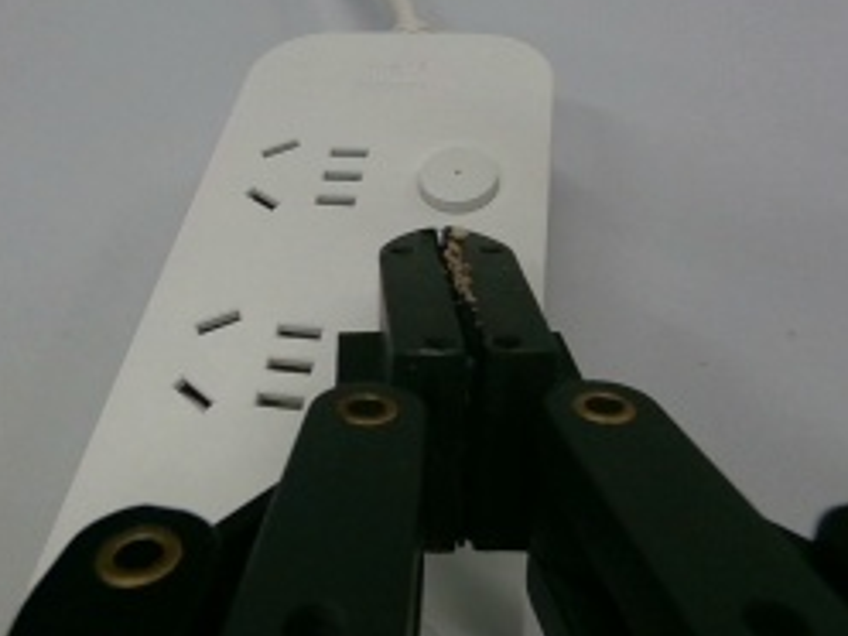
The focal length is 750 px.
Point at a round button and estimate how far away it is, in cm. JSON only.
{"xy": [459, 179], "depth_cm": 13.8}
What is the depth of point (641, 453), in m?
0.07
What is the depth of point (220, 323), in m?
0.13
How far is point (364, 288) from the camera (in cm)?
12.5
